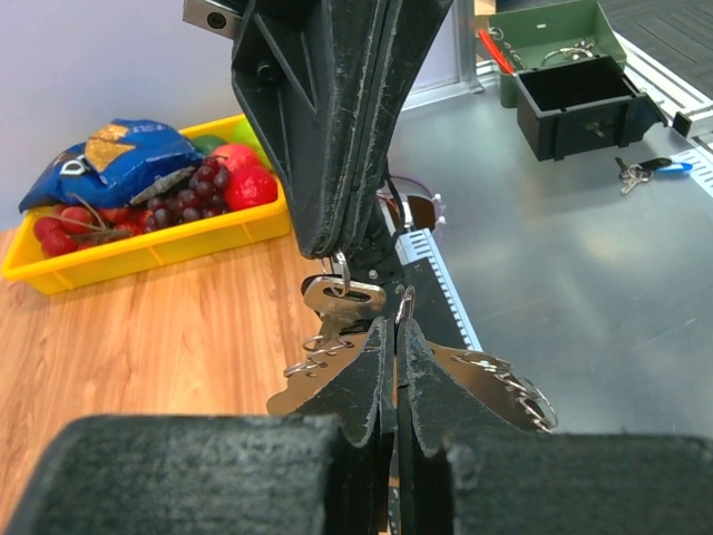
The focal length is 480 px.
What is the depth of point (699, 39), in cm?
234.6
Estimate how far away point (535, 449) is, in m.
0.033
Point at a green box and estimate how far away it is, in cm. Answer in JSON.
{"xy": [537, 30], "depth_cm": 83.8}
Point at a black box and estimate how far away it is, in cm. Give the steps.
Pixel: (583, 108)
Edge pixels: (517, 120), (645, 94)
Size in pixels = √((645 − 517)² + (120 − 94)²) = 131 px
True size ≈ 16.4 cm
Distance = focal length × true size / size in pixels = 480 × 16.4 / 131 = 60.1 cm
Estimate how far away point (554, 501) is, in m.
0.031
